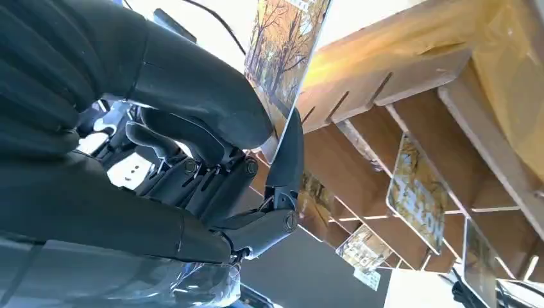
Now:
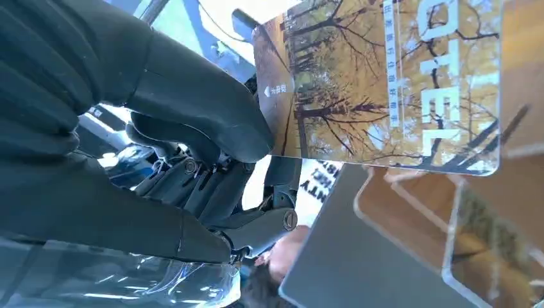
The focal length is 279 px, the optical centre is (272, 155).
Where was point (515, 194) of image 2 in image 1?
[323, 160]
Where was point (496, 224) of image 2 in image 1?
[311, 178]
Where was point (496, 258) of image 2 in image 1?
[308, 197]
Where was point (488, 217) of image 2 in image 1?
[306, 173]
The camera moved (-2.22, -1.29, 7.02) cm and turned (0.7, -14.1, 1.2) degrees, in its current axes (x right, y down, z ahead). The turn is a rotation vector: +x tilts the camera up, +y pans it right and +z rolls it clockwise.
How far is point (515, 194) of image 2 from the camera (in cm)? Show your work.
Match in image 1: (323, 160)
Lens distortion: small
Without the rotation = (323, 160) rotated by (-0.7, 14.1, -1.2) degrees = (399, 162)
Parallax in x = 399 - 515 = -116 px
Pixels from centre = 399 - 272 = 127 px
Depth = (focal length * move right - pixels from centre * move ahead) / parallax = (279 * (-2.22) - 127 * 7.02) / (-116) = (-619.38 - 891.54) / (-116) = -1510.92 / (-116) = 13.0 cm
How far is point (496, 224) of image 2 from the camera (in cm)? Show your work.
Match in image 1: (311, 178)
Lens distortion: small
Without the rotation = (311, 178) rotated by (-0.7, 14.1, -1.2) degrees = (386, 182)
Parallax in x = 386 - 496 = -110 px
Pixels from centre = 386 - 272 = 114 px
Depth = (focal length * move right - pixels from centre * move ahead) / parallax = (279 * (-2.22) - 114 * 7.02) / (-110) = (-619.38 - 800.28) / (-110) = -1419.66 / (-110) = 12.9 cm
